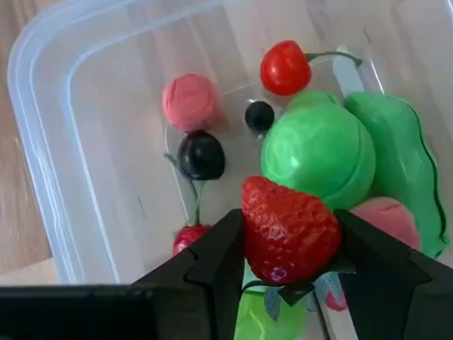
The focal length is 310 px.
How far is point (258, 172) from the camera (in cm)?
16.4
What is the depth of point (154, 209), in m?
0.168
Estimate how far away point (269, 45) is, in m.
0.167
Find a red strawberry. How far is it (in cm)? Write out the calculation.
Position in the image: (288, 230)
Edges: (288, 188), (295, 281)
Apparent span = √((295 - 288)² + (281 - 188)²) = 93 px
True span ≈ 2.8 cm
Distance from the camera = focal length · true span / apparent span = 310 · 2.8 / 93 = 9.3 cm
